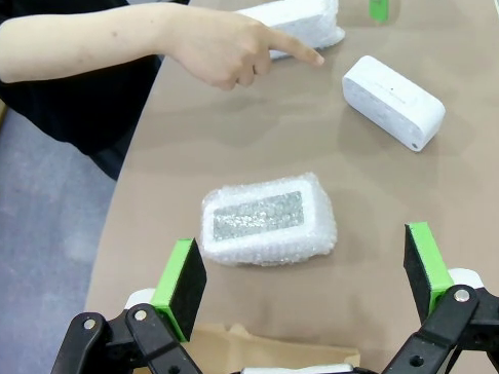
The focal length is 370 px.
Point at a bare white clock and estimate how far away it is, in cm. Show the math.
Location: (392, 100)
Opposite edges: (349, 69), (435, 133)
Apparent span = √((435 - 349)² + (133 - 69)²) = 107 px
Actual span ≈ 13.7 cm
Distance = focal length × actual span / apparent span = 370 × 13.7 / 107 = 47.4 cm
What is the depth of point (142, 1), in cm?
213.1
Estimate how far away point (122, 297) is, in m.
0.44
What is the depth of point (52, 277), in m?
1.42
